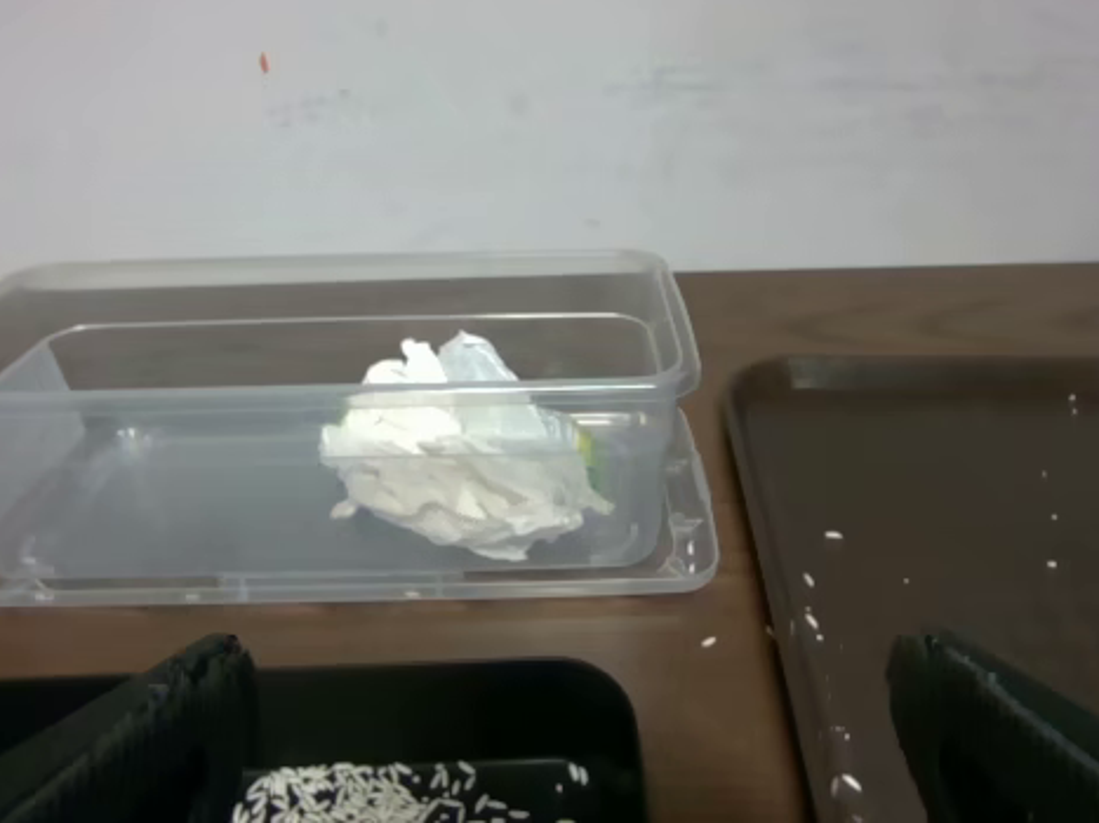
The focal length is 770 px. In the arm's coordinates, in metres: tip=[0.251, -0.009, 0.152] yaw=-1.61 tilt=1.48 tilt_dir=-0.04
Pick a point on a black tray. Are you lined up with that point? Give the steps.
Black tray: at (518, 718)
Going straight down, the gripper lands: below the picture
Error right in the picture ≈ -0.016 m
Error up in the picture ≈ 0.095 m
Picture right, in the arm's axes = (cos(yaw), sin(yaw)) = (cos(-1.61), sin(-1.61)) = (-0.039, -0.999)
Picture up, in the arm's axes = (-sin(yaw), cos(yaw)) = (0.999, -0.039)
Move = error right · picture right + error up · picture up = -0.016 · (-0.039, -0.999) + 0.095 · (0.999, -0.039) = (0.096, 0.012) m
New position = tip + move = (0.251, -0.009) + (0.096, 0.012) = (0.347, 0.003) m
Length of the move = √(0.096² + 0.012²) = 0.097 m
Lined up (within 0.02 m)? 0.097 ≥ 0.02, so no
